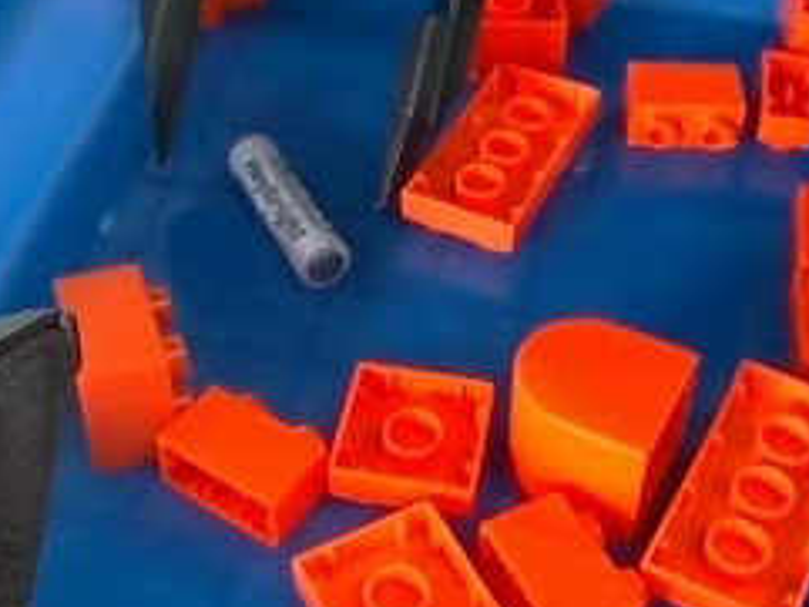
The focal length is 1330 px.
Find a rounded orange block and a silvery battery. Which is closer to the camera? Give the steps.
Rounded orange block: pixel (602, 387), depth ≈ 25.2 cm
Silvery battery: pixel (266, 182), depth ≈ 31.4 cm
Comparison: 25.2 < 31.4
Closer: rounded orange block
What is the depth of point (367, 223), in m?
0.322
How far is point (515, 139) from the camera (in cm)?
32.9
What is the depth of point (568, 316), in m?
0.301
